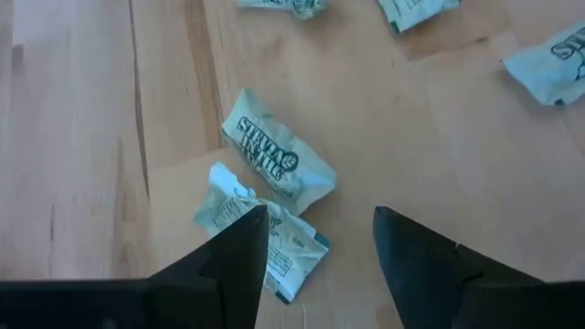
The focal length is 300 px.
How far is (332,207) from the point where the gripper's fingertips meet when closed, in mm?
11

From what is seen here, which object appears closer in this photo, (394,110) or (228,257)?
(228,257)

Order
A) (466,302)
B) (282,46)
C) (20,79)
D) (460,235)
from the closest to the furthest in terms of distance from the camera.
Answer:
(466,302) → (460,235) → (282,46) → (20,79)

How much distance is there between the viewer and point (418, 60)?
12.7 centimetres

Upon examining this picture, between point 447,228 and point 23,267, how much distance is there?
195mm

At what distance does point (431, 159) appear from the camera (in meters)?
0.116

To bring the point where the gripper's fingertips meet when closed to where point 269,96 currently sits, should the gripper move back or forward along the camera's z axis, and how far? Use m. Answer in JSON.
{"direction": "forward", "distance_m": 0.029}

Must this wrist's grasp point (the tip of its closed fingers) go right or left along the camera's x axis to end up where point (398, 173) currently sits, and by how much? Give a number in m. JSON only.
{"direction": "right", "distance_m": 0.031}

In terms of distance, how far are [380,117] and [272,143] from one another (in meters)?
0.047

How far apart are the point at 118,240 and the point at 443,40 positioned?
17.1 centimetres

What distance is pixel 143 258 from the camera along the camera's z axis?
0.132 metres

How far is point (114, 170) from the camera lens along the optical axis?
14.7 centimetres

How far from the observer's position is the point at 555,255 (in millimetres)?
99

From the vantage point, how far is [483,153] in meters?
0.112

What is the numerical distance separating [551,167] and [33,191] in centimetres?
23.7

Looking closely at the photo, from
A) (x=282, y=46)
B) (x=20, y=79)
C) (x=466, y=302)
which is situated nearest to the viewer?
(x=466, y=302)

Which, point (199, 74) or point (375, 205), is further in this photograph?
point (199, 74)

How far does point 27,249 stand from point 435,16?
0.735ft

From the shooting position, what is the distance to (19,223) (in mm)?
151

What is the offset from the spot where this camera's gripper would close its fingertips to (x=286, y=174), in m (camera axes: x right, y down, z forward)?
(-0.013, -0.016, 0.004)

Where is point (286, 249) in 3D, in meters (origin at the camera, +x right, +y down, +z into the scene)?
(-0.003, 0.032, 0.117)

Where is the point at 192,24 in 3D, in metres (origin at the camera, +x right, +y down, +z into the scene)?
(-0.056, -0.077, 0.159)

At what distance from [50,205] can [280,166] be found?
0.413 ft

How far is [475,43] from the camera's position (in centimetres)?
12.3

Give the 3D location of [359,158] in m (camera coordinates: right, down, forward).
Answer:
(0.027, -0.004, 0.122)

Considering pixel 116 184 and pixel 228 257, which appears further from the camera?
pixel 116 184

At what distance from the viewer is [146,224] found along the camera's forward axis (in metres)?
0.136
